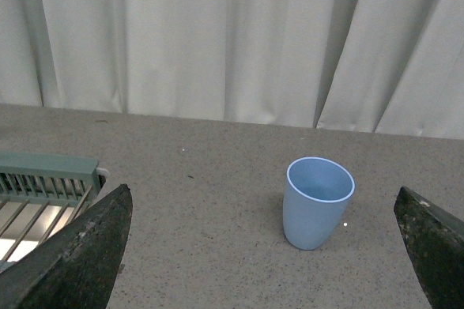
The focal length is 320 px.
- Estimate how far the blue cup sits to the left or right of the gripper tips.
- Right 84 mm
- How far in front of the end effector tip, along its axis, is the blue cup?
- Approximately 183 mm
